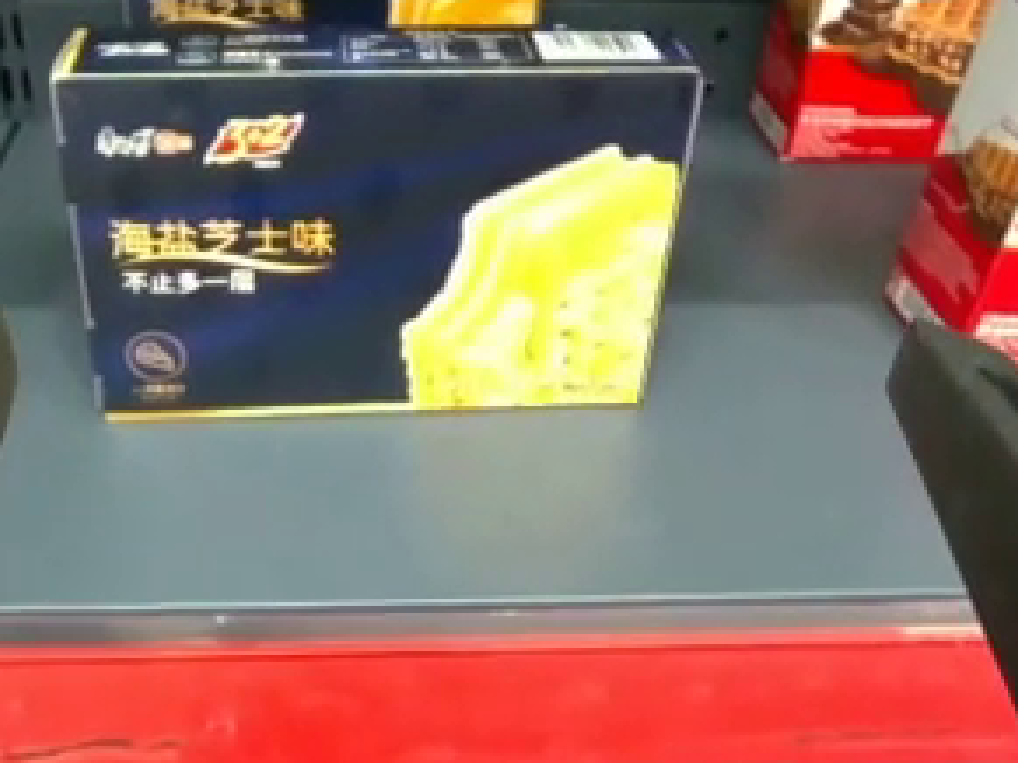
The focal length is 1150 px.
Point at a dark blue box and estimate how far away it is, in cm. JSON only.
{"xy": [372, 197], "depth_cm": 28.7}
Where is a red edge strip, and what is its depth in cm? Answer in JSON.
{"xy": [816, 705], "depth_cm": 27.9}
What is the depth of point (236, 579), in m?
0.278
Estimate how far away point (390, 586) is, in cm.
27.7
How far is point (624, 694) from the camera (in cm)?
27.4
